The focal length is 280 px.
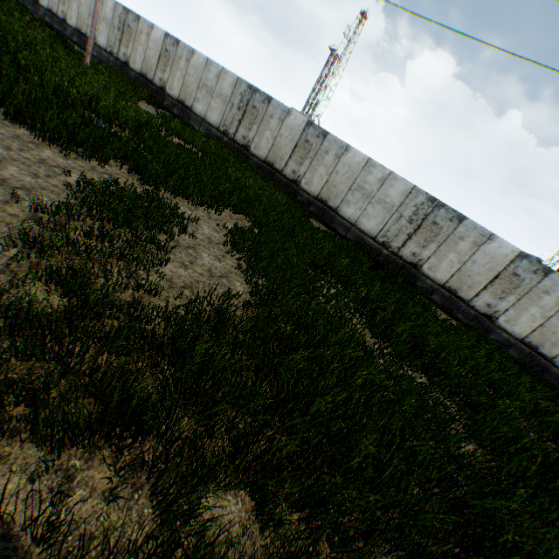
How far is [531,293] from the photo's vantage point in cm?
1128

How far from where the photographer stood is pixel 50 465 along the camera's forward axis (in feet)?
6.93

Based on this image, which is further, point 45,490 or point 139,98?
point 139,98

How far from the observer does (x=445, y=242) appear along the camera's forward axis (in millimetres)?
12297

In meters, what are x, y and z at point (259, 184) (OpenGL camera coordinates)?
(-0.91, 4.38, -12.91)

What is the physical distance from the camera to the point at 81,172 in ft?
20.1

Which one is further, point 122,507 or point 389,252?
point 389,252

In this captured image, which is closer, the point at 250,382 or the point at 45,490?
the point at 45,490

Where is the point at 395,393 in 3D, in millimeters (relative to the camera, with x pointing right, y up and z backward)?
(2069, -2037, -4996)

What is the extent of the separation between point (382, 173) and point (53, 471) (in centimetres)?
1406

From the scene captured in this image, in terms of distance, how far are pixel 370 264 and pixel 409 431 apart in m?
7.30

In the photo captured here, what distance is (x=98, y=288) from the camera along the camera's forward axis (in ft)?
11.9

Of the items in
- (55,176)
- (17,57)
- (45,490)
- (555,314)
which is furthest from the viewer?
(555,314)

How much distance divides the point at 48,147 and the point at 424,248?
13.5 m

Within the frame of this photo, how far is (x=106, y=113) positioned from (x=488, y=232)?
1484 cm

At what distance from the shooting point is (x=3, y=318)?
2.89 meters

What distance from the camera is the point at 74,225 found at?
15.1ft

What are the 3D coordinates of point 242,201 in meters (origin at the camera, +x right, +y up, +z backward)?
(-1.31, 2.76, -9.85)

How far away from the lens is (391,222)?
13109 millimetres

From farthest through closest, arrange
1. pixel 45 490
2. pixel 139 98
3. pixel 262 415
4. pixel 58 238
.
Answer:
pixel 139 98, pixel 58 238, pixel 262 415, pixel 45 490

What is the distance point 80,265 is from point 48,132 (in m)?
4.98

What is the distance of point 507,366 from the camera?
31.8 ft

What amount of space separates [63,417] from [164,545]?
129 centimetres
